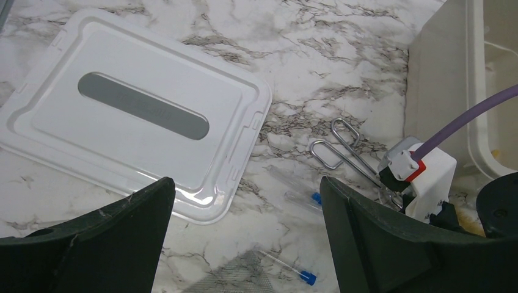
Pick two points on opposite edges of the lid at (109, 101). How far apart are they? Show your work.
Real span ≈ 28.8 cm
Opposite edges: (32, 70), (247, 158)
Apparent span = √((247 − 32)² + (158 − 70)²) = 232 px
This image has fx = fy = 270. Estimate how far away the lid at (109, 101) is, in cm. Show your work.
Distance = focal length × real span ÷ apparent span = 270 × 28.8 ÷ 232 = 33.5 cm
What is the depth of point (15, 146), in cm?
30.1
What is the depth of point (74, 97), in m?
0.322
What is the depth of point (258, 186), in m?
0.345
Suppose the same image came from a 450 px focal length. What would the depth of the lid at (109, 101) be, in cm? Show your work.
Distance = focal length × real span ÷ apparent span = 450 × 28.8 ÷ 232 = 55.9 cm
